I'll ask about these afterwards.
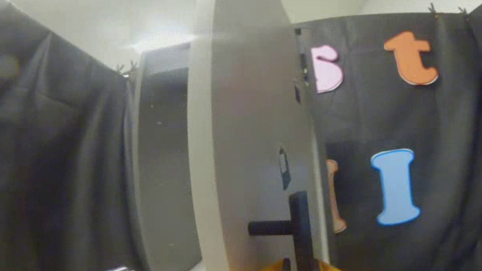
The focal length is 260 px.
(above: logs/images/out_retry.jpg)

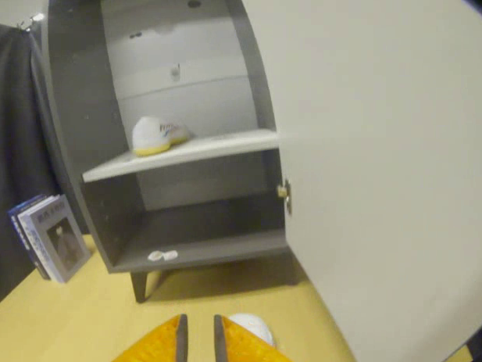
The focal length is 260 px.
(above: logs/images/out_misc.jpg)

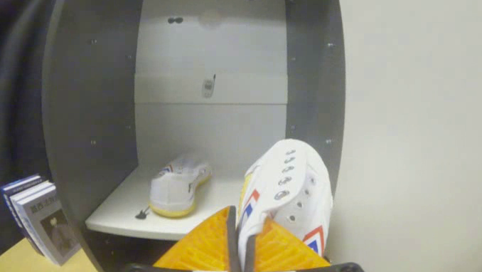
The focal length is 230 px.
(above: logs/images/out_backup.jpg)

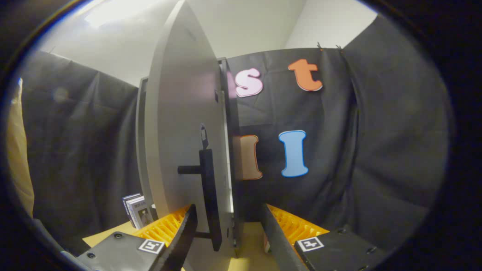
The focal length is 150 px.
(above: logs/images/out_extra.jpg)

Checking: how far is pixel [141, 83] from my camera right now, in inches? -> ~21.2 in
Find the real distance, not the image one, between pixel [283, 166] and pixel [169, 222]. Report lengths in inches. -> ~30.6 in
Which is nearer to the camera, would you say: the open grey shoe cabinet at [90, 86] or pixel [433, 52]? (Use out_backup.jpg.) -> pixel [433, 52]
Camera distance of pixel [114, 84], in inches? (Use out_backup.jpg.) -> ~14.0 in
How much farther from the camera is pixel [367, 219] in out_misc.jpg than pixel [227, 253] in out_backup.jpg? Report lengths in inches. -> 3.6 in
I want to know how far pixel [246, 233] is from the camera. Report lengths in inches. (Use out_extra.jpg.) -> ~24.7 in
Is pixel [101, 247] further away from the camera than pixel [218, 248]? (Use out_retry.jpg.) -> yes
